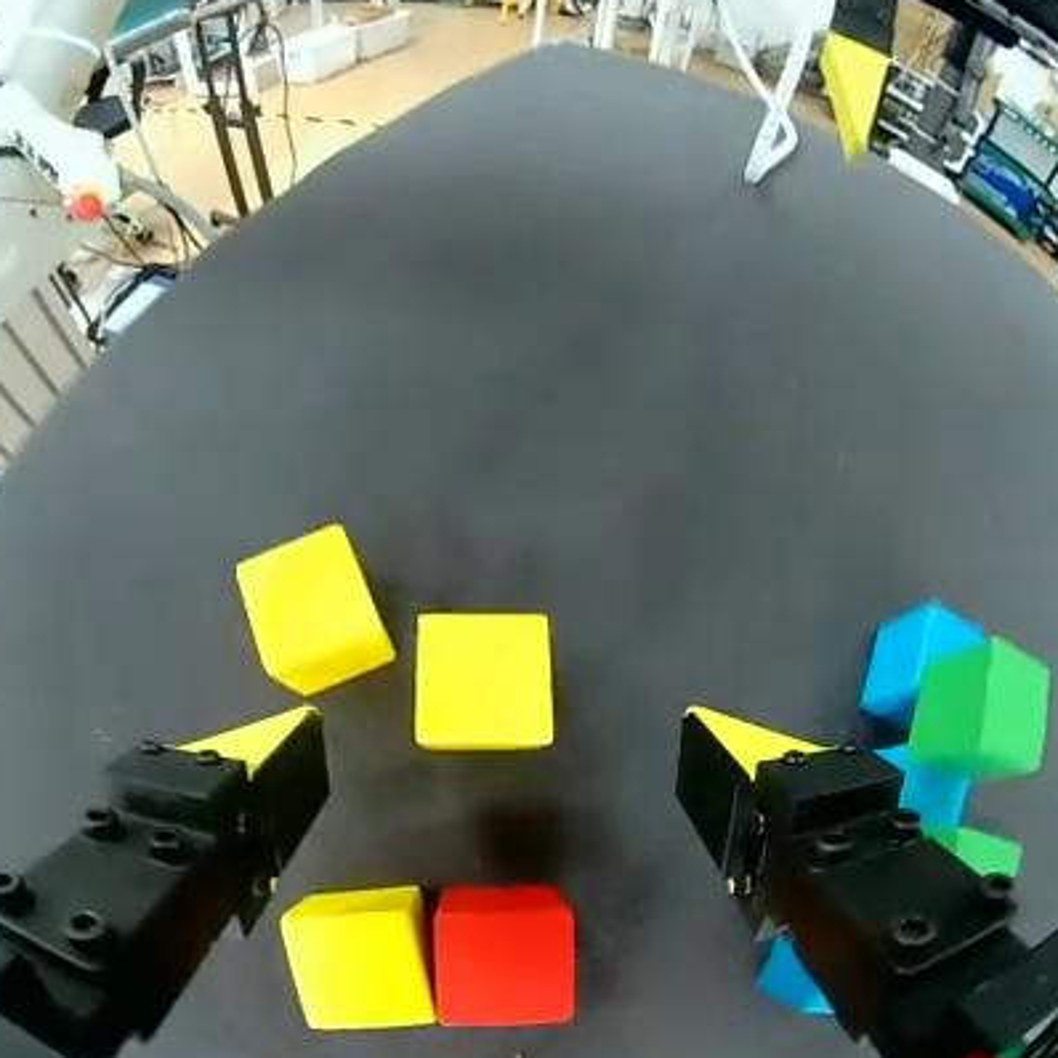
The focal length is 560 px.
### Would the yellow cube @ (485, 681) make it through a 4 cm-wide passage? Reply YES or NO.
YES

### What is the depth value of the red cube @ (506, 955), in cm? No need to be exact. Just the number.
9

